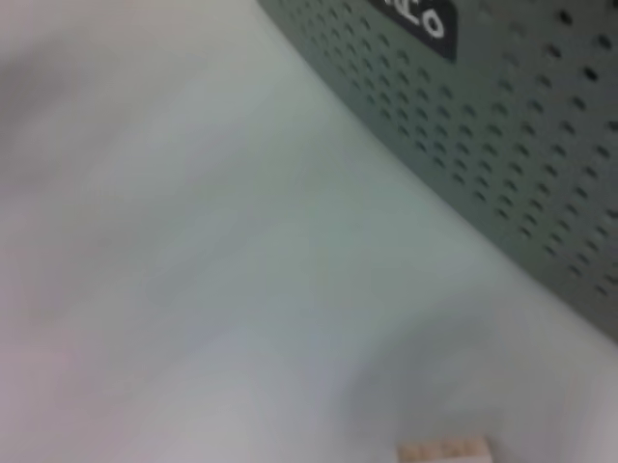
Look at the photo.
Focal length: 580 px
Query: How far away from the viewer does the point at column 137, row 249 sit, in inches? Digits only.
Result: 10.9
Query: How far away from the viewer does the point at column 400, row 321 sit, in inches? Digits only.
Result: 9.6
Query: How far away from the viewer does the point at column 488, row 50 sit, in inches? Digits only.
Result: 5.8
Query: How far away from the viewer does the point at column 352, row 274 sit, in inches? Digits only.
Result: 10.1
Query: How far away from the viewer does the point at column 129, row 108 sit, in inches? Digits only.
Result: 12.4
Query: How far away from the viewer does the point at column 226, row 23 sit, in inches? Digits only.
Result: 13.0
